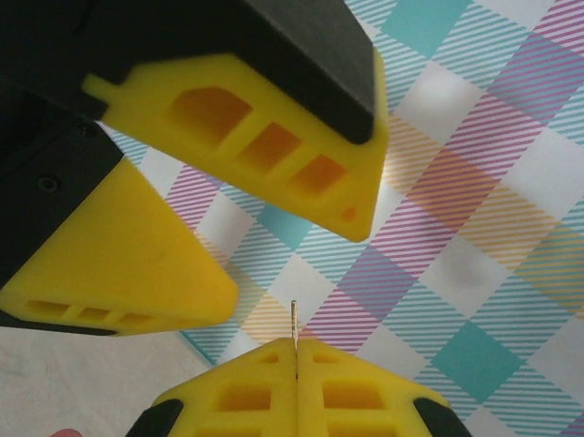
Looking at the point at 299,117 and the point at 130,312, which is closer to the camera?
the point at 299,117

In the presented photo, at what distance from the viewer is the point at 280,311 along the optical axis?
2.052 feet

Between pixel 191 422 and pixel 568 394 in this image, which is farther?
pixel 568 394

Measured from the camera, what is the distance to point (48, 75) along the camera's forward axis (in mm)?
43

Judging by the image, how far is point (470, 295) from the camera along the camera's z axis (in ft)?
1.71

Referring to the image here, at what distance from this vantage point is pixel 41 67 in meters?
0.04

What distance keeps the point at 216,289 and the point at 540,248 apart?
1.672 ft

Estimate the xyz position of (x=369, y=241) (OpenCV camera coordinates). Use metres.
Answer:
(0.119, 0.035, 0.568)

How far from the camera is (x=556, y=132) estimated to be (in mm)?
475

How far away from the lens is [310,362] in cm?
7.8

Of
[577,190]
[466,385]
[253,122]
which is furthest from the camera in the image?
[466,385]

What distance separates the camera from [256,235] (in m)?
0.63

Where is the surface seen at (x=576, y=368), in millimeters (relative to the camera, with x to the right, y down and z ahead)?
(373, 197, 481)

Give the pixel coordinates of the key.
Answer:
[295,324]

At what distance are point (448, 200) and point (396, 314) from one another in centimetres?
18.7

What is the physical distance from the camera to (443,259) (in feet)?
1.74

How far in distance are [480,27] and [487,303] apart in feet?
1.25

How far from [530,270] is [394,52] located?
0.36 m
